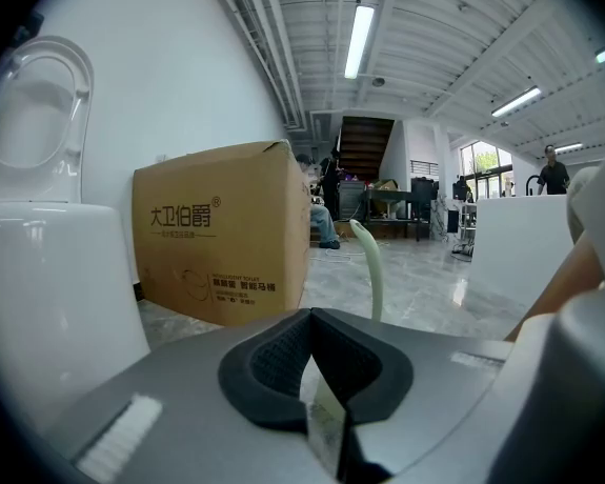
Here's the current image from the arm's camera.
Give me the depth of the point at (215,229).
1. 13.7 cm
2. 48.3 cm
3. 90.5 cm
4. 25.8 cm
2
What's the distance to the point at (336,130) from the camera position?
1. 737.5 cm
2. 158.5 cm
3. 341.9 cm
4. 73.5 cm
3
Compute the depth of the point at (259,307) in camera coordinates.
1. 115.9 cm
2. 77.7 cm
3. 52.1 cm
3
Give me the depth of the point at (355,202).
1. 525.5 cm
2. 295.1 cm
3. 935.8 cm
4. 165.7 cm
2
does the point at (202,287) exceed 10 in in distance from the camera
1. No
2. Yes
2
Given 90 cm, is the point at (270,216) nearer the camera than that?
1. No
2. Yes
2
